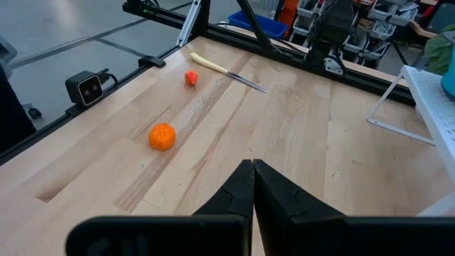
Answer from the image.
(1) I'd like to know the width of the small orange fruit @ [161, 135].
(a) 2.3cm (b) 1.3cm (c) 4.1cm
Solution: (c) 4.1cm
(2) Along the viewing direction, how far away is the handle @ [196, 57]?
(a) 58.3cm (b) 27.8cm
Solution: (a) 58.3cm
